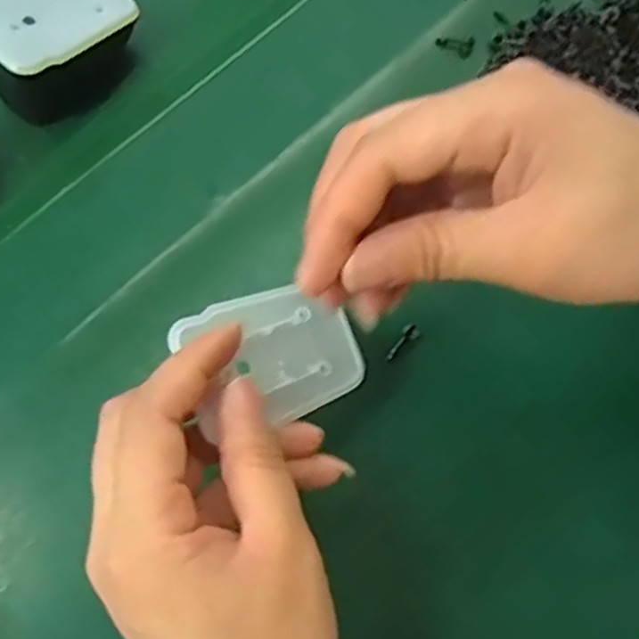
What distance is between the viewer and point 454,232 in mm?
207

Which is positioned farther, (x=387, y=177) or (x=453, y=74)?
(x=453, y=74)

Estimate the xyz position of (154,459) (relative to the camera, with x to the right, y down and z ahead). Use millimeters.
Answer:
(-45, 38, 192)

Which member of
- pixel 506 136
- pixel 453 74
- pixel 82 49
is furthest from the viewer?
pixel 453 74

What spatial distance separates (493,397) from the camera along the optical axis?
1.017 ft

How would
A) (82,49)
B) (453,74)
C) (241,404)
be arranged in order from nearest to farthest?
(241,404) < (82,49) < (453,74)

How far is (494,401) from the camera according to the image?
1.017ft

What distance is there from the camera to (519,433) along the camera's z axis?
1.019 ft

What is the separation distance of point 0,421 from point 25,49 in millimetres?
149

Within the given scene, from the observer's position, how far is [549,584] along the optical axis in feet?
0.976

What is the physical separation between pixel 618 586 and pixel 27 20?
0.335 meters

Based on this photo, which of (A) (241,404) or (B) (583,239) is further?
(A) (241,404)

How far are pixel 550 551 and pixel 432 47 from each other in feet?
0.761

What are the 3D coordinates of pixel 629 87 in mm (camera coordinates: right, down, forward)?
(139, -104, 333)

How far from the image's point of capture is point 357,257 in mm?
210

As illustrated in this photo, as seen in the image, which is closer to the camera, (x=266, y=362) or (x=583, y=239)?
(x=583, y=239)

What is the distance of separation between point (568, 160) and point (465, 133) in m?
0.027

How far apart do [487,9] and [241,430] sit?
0.244 m

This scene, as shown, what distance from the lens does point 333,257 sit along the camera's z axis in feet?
0.668

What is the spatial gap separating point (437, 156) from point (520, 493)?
0.569 ft

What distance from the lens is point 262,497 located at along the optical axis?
20.2 cm

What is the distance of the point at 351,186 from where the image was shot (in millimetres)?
199

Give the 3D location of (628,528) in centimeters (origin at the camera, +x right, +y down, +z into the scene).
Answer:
(12.9, 8.7, 29.8)
